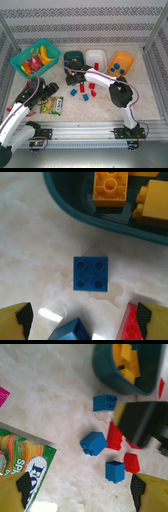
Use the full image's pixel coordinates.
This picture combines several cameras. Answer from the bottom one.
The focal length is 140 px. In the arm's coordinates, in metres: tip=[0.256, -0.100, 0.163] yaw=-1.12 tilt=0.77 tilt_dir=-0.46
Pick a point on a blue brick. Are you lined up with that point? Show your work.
Blue brick: at (115, 471)
Going straight down, the gripper lands at: (26, 452)
Error right in the picture ≈ 0.186 m
Error up in the picture ≈ -0.061 m
Picture right, in the arm's axes = (cos(yaw), sin(yaw)) = (cos(-1.12), sin(-1.12)) = (0.436, -0.900)
Picture up, in the arm's axes = (-sin(yaw), cos(yaw)) = (0.900, 0.436)
Move = error right × picture right + error up × picture up = 0.186 × (0.436, -0.900) + (-0.061) × (0.900, 0.436) = (0.026, -0.194) m
New position = tip + move = (0.256, -0.100) + (0.026, -0.194) = (0.282, -0.294) m
Distance to move = √(0.026² + (-0.194)²) = 0.196 m
Lined up (within 0.02 m)? 0.196 ≥ 0.02, so no
